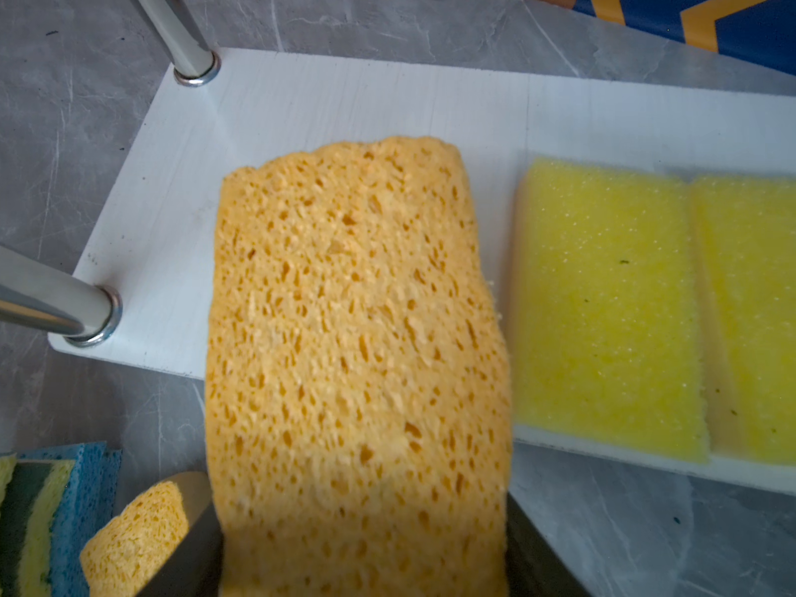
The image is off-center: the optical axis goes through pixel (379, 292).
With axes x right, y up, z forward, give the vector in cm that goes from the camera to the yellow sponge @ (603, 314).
(9.5, -1.0, 13.7)
